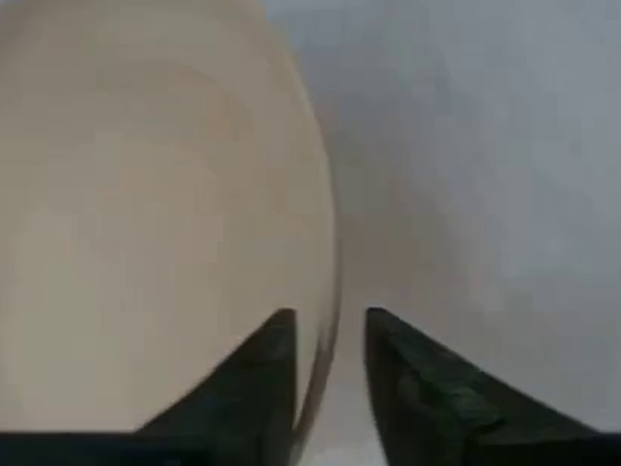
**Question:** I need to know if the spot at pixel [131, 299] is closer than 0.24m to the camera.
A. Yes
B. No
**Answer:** A.

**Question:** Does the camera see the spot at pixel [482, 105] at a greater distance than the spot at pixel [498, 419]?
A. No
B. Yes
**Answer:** B.

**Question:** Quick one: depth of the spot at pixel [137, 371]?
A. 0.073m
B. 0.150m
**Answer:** B.

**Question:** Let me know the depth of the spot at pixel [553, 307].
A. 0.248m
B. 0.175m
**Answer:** B.

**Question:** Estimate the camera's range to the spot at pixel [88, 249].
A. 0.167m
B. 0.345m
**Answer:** A.

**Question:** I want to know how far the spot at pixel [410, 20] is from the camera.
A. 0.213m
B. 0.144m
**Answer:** A.

